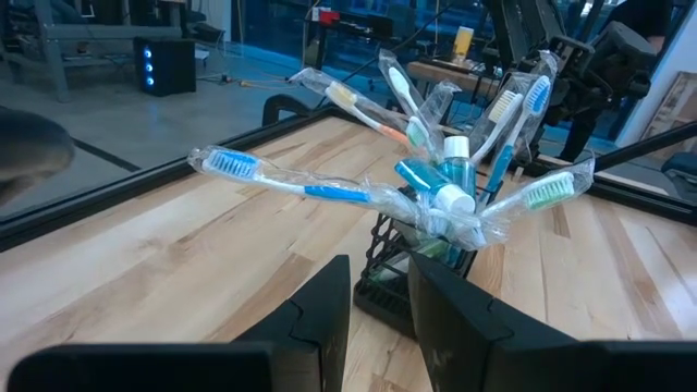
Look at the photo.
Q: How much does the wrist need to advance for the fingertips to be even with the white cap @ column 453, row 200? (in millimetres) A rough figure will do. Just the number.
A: 116
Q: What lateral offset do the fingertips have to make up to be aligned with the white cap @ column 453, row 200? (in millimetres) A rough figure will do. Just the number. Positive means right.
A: 55
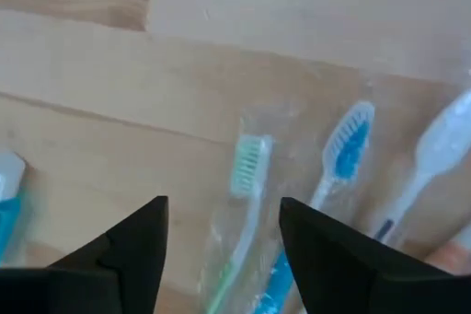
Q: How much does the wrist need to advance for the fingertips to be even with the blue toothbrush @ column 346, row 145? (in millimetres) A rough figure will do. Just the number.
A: 24
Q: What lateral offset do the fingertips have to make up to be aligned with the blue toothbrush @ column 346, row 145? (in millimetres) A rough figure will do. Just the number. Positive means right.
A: 53
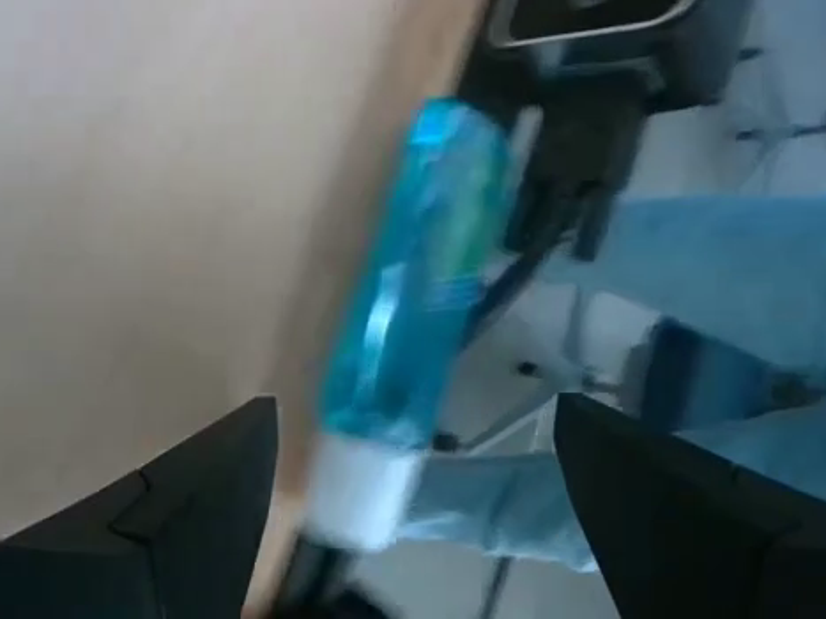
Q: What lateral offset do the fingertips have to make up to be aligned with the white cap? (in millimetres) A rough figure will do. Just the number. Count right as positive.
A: -11
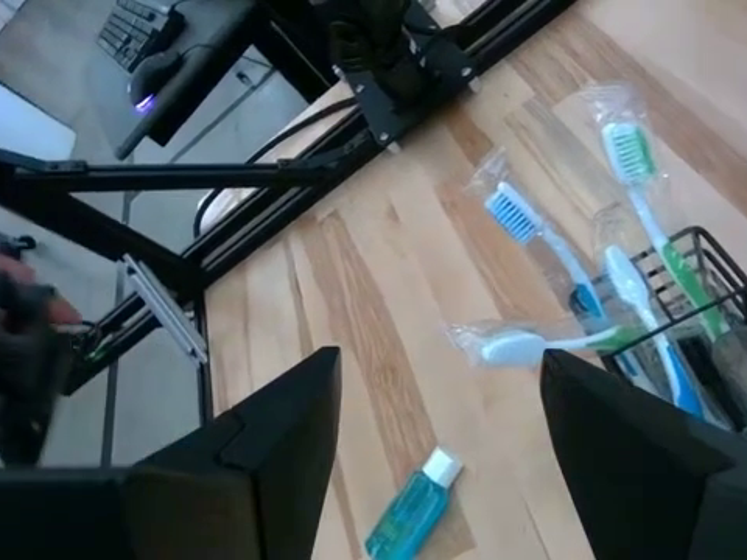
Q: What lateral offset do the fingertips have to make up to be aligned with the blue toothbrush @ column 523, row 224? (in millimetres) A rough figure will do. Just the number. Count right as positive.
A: 51
